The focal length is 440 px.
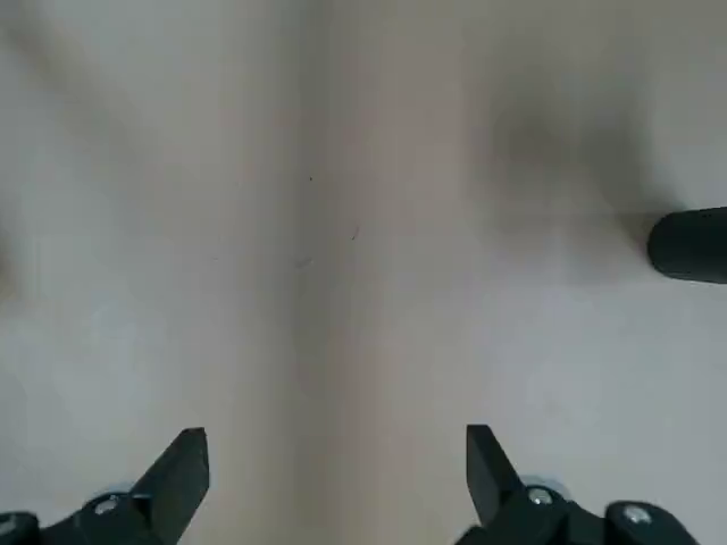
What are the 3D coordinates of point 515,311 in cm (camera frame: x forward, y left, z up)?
(62.0, -21.2, -5.3)

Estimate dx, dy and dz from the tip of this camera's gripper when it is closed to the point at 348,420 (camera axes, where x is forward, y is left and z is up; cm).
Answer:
(47.8, 1.6, -15.7)

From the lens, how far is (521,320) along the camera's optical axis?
62.1 centimetres

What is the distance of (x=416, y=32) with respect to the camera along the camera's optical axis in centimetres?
59.4

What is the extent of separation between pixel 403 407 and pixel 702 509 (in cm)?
46.1

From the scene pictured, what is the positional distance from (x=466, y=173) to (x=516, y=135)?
0.085m

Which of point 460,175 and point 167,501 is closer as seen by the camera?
point 167,501

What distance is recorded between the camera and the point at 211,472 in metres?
0.641

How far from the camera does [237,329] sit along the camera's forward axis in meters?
0.626

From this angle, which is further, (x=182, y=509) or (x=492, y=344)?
(x=492, y=344)

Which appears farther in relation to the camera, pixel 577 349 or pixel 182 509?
pixel 577 349

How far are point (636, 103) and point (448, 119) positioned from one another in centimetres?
26.0

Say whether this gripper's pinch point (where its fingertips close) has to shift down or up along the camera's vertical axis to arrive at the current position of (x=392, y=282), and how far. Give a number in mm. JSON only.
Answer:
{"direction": "up", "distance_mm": 44}

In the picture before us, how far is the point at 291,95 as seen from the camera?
0.602 meters

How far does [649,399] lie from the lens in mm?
627

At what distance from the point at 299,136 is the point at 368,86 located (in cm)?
11.7

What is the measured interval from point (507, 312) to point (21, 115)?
733mm

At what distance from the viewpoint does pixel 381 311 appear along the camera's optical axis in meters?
0.622

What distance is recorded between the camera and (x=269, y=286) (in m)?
0.621

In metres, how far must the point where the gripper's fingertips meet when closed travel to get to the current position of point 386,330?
0.471

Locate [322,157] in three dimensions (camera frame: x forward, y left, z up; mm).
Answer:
(608, 59, 162)

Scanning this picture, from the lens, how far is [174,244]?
618 millimetres

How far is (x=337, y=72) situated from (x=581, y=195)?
0.377 meters

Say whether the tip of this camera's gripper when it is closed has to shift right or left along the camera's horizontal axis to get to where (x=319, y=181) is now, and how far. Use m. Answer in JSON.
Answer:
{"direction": "left", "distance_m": 0.054}

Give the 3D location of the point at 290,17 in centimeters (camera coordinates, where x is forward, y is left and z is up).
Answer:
(59.4, 10.2, 35.0)
